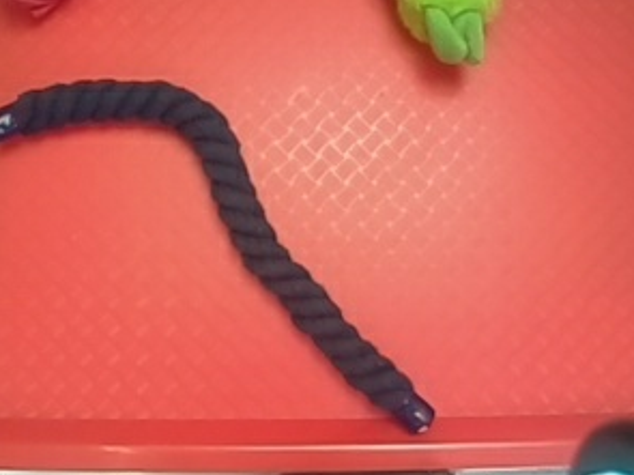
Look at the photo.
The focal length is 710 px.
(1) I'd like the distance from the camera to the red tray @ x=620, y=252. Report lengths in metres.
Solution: 0.304 metres.
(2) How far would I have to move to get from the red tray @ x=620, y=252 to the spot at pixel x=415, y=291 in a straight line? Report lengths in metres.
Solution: 0.090 metres.
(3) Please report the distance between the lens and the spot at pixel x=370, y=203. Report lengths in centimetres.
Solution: 30.1 centimetres.
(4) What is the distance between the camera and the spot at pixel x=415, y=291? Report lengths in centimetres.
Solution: 29.8 centimetres.
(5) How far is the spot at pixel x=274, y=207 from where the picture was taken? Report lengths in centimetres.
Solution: 29.9 centimetres.
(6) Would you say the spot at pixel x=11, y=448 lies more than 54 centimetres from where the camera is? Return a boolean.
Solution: False
